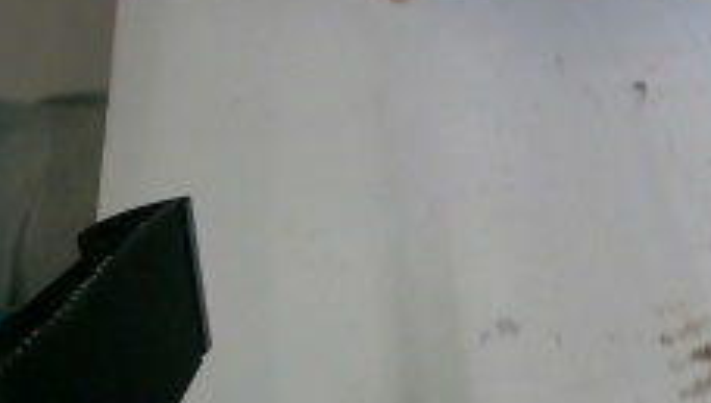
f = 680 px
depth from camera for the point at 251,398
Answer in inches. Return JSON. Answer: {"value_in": 10.5}
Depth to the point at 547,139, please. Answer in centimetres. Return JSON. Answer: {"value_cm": 31.2}
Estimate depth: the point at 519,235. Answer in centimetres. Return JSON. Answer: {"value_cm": 29.0}
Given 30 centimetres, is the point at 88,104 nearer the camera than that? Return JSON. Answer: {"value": false}
